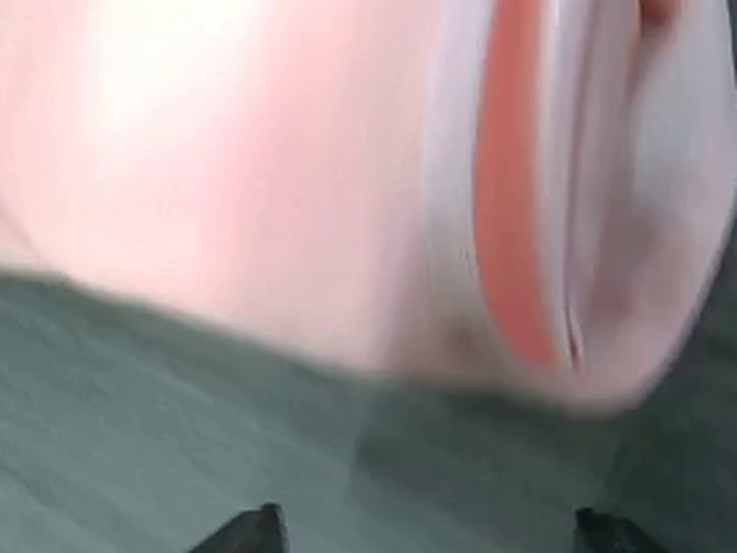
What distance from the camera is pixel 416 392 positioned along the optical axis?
0.528 ft

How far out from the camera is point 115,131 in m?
0.15

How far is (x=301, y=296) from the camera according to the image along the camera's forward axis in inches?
5.41

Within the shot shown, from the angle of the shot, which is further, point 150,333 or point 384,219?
point 150,333

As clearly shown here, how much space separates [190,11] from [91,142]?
2.5 cm

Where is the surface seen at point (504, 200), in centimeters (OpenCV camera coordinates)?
(1.5, -0.8, 11.3)

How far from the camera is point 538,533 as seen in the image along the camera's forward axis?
15.1 cm

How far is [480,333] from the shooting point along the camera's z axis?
11.7cm

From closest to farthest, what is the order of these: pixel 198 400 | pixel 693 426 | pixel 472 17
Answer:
pixel 472 17
pixel 693 426
pixel 198 400

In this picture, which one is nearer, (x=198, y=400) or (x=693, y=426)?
(x=693, y=426)

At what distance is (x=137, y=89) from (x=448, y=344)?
0.06 metres

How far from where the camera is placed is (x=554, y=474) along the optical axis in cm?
15.0

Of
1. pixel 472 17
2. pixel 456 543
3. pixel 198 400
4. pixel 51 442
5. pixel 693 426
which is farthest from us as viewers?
pixel 51 442

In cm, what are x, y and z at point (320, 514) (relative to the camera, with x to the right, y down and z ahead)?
(-0.8, 4.0, 17.3)

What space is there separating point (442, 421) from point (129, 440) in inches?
2.62

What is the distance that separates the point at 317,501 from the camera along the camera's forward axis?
173 millimetres

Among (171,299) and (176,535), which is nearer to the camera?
(171,299)

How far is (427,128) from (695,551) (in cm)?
7.1

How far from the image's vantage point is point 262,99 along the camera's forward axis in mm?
139

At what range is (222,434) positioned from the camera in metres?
0.18

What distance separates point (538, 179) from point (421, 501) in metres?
0.07

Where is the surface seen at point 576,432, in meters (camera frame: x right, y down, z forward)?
(0.030, 0.022, 0.147)

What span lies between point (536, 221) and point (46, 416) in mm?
127
